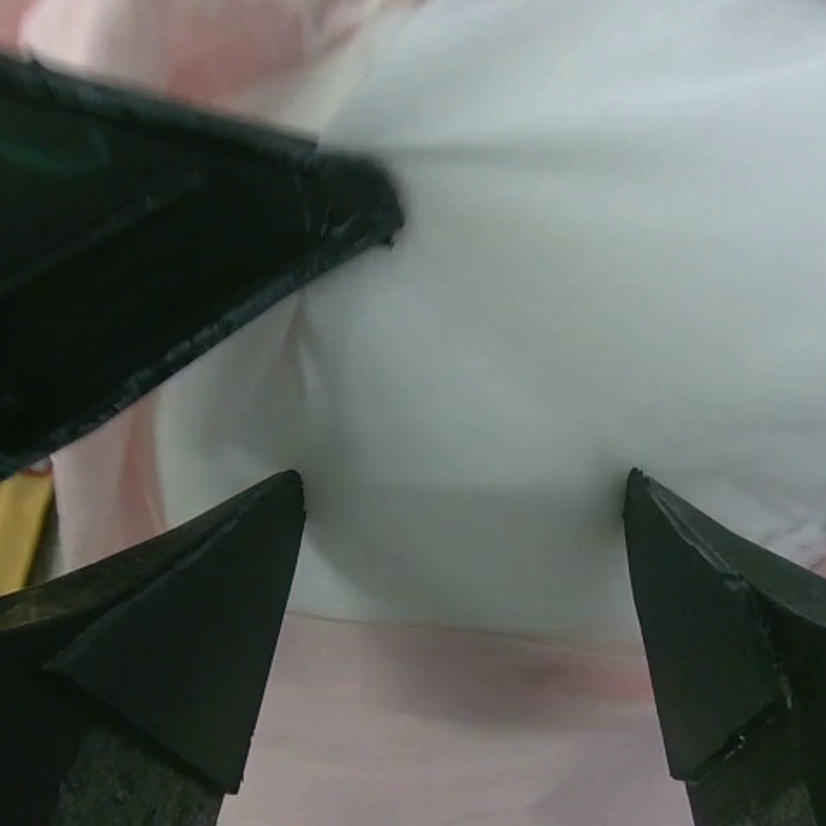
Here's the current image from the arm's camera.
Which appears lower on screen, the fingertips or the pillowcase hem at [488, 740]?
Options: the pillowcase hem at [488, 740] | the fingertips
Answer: the pillowcase hem at [488, 740]
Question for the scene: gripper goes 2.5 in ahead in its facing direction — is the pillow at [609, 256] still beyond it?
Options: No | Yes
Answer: No
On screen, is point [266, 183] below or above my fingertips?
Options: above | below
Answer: above
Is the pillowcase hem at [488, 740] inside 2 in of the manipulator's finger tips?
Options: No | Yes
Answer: No
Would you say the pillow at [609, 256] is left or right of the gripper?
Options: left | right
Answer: right
